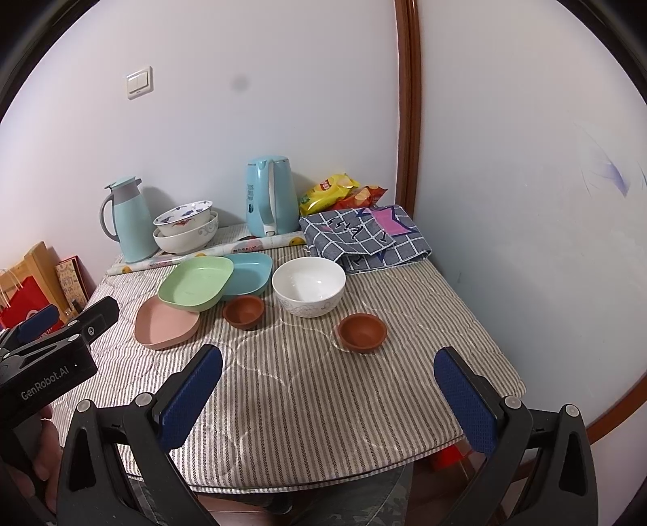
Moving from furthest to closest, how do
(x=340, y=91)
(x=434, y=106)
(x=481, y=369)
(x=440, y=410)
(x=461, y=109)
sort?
(x=340, y=91) → (x=434, y=106) → (x=461, y=109) → (x=481, y=369) → (x=440, y=410)

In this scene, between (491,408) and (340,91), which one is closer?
(491,408)

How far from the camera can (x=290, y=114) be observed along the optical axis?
601mm

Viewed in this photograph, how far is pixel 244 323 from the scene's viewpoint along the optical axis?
37.7 centimetres

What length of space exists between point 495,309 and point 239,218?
0.765 metres

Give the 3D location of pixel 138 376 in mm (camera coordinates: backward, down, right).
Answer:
(-303, 167, -319)

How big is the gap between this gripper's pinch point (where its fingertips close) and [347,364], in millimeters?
239

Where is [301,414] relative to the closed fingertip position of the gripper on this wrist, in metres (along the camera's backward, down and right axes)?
(-0.156, 0.142, -0.036)

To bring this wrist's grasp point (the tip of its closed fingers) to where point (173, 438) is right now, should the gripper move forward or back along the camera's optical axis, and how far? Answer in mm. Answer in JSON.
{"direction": "back", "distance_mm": 70}

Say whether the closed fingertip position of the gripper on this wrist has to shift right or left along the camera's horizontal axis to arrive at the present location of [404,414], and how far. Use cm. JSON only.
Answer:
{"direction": "right", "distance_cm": 9.8}

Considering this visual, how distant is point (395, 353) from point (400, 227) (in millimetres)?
336

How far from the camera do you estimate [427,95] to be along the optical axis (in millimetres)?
546

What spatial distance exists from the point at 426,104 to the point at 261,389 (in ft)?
2.657

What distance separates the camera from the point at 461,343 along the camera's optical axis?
14.39 inches

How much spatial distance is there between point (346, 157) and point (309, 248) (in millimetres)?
358

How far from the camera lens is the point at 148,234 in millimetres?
578

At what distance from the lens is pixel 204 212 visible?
1.877 feet

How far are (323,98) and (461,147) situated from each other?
16.05 inches

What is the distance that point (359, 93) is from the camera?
0.600 m

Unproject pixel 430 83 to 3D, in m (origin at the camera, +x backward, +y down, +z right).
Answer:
(-0.510, -0.554, 0.293)

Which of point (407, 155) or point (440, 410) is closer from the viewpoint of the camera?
point (440, 410)

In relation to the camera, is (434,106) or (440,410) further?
(434,106)

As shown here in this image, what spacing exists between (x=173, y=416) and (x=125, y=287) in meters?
0.634

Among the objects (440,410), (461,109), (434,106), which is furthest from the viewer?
(434,106)

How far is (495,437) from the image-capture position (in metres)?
0.054

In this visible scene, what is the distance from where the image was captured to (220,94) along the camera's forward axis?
0.514 meters

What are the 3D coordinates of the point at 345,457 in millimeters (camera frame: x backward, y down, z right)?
(-238, 214, 19)
